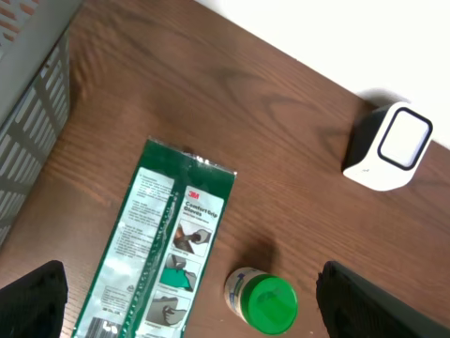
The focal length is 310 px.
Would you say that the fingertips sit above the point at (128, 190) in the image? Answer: no
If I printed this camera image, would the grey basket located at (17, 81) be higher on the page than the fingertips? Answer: yes
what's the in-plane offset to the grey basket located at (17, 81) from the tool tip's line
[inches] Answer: 3.2 inches left, then 1.8 inches up
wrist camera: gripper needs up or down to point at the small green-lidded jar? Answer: down
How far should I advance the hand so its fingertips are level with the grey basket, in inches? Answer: about 3.0 inches
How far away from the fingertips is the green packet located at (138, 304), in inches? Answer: about 12.9 inches
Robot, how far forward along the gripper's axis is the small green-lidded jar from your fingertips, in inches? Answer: about 7.2 inches
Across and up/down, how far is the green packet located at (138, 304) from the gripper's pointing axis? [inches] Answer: 2.6 inches left, then 9.9 inches down
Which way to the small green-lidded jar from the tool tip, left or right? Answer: right
